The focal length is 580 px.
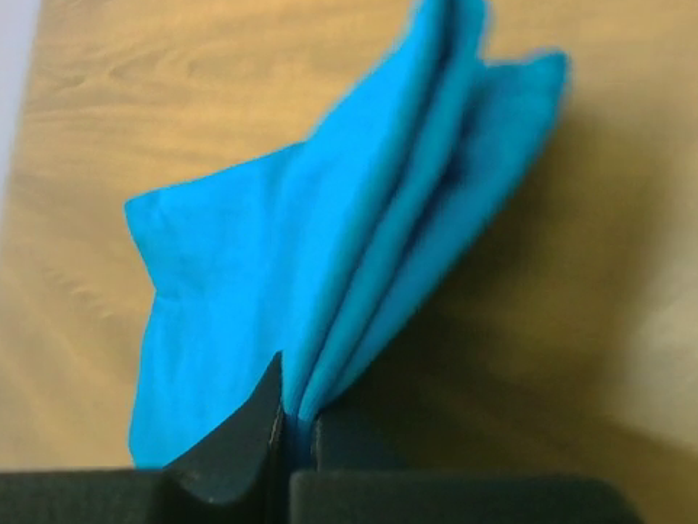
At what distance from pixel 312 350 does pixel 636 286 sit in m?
0.088

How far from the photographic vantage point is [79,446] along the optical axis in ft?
1.220

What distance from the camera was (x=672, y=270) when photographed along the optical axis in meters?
0.142

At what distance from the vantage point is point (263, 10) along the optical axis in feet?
0.933

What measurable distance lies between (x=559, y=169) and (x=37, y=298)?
441mm

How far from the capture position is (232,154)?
0.286 metres

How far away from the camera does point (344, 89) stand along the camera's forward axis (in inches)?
9.28

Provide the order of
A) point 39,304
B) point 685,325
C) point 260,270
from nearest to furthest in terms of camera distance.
1. point 685,325
2. point 260,270
3. point 39,304

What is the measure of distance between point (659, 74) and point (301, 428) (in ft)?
0.422

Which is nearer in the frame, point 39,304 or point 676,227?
point 676,227

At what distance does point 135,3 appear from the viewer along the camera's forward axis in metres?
0.397

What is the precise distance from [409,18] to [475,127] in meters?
0.099

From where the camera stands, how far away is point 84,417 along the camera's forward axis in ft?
1.214

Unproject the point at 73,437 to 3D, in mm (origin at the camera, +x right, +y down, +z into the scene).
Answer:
(-190, 120, 379)

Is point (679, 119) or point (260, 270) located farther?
point (260, 270)

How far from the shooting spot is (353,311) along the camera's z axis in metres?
0.113

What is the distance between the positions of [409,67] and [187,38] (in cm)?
25.2

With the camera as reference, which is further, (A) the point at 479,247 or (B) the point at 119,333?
(B) the point at 119,333

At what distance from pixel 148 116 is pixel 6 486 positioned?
1.172 feet

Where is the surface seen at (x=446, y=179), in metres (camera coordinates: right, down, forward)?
(0.022, -0.018, 0.130)

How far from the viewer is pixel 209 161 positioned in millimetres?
301

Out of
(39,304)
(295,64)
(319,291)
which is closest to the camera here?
(319,291)

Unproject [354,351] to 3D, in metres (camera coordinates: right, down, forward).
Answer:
(0.001, 0.018, 0.114)
